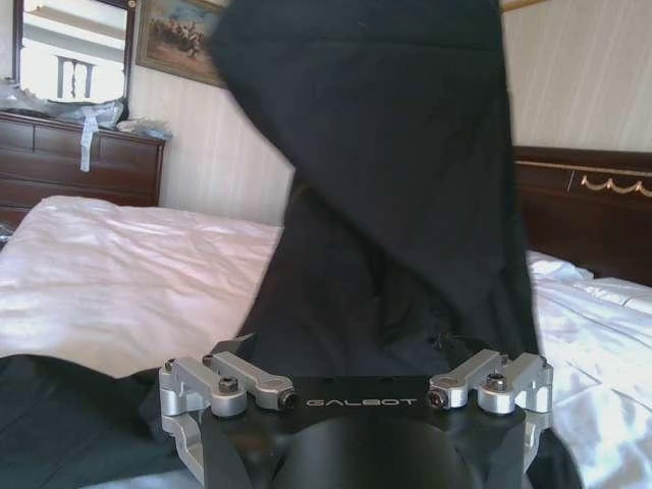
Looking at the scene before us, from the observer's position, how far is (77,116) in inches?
102.61

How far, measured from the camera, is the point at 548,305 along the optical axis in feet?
3.345

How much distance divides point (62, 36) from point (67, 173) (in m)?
1.009

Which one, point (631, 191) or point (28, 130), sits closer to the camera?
point (631, 191)

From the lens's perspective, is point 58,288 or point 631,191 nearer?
point 58,288

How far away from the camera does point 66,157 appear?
261.4 cm

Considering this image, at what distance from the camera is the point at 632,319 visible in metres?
1.012

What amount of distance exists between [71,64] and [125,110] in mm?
447

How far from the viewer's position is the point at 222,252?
1.193m

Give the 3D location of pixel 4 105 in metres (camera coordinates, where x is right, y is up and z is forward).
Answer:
(-1.974, 0.885, 2.432)

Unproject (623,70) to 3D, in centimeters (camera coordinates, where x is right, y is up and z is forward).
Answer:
(131.1, 79.6, 176.4)

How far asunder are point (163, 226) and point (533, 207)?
1749 millimetres

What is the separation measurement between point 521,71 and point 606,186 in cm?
85.6

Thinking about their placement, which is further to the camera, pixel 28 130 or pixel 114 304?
pixel 28 130

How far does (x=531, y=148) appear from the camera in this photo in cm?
205.4

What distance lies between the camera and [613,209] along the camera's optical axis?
1.715 metres

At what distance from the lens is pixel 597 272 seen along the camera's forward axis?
69.16 inches
